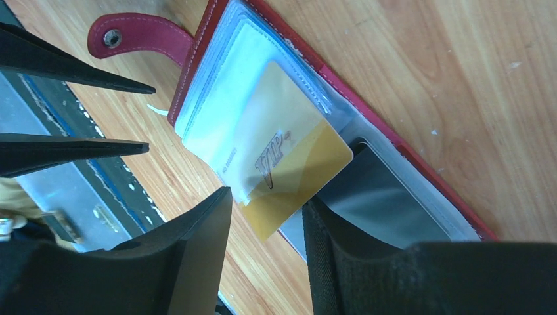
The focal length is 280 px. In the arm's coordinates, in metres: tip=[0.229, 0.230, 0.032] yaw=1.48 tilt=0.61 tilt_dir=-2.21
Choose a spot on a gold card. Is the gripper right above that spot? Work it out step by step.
Gold card: at (291, 152)
Spot straight below the gripper: (264, 193)
Gap right in the picture ≈ 0.015 m
Gap up in the picture ≈ 0.031 m
Picture right, in the arm's axes = (cos(yaw), sin(yaw)) = (cos(1.48), sin(1.48)) = (0.091, 0.996)
Picture up, in the arm's axes = (-sin(yaw), cos(yaw)) = (-0.996, 0.091)
Move = gap right × picture right + gap up × picture up = 0.015 × (0.091, 0.996) + 0.031 × (-0.996, 0.091) = (-0.030, 0.018) m
New position = tip + move = (0.229, 0.230) + (-0.030, 0.018) = (0.199, 0.248) m
Length of the move = √((-0.030)² + 0.018²) = 0.035 m
Lined up (within 0.02 m)? 0.035 ≥ 0.02, so no
